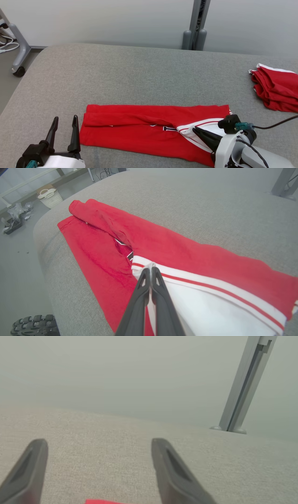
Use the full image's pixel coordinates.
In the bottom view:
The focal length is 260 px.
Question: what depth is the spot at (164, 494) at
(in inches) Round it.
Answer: 3 inches

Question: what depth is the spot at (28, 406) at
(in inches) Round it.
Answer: 18 inches

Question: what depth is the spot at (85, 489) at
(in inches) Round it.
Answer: 11 inches

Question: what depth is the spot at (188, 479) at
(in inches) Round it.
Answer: 3 inches

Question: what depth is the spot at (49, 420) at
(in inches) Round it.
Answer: 17 inches

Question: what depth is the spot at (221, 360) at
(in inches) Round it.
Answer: 29 inches

